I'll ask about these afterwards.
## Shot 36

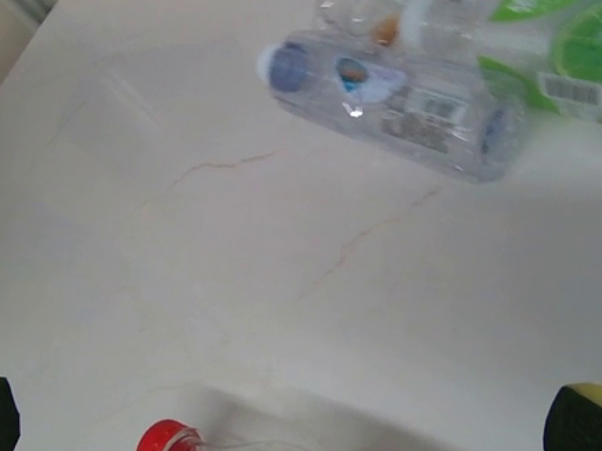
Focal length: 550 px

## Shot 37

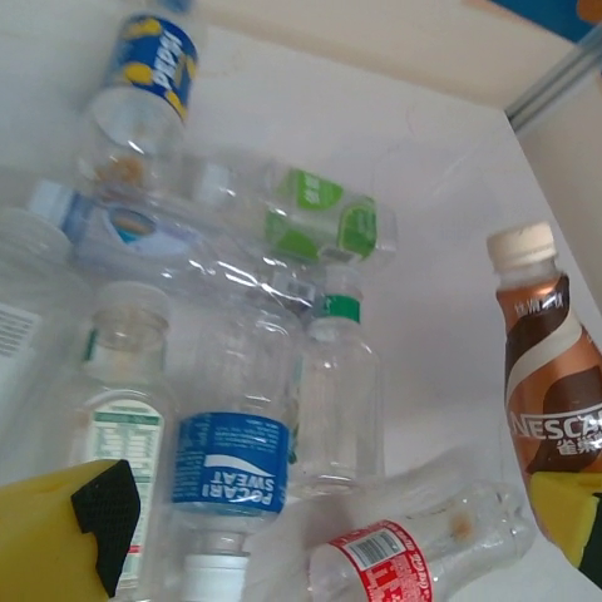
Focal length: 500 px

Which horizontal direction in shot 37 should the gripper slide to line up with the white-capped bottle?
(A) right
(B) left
B

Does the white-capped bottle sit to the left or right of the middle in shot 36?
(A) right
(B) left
A

